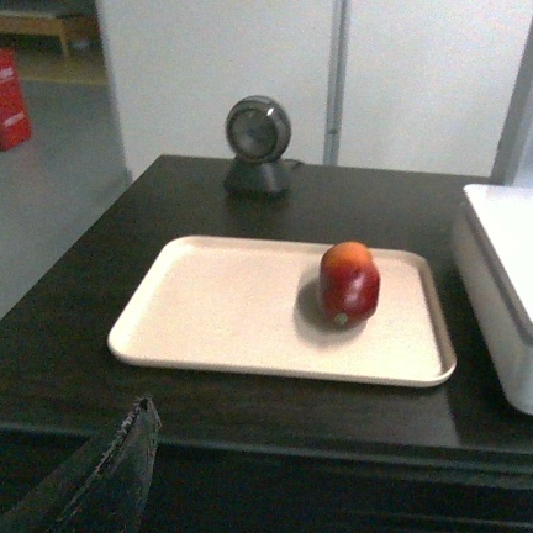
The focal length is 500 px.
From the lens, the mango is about 44.6 cm away.
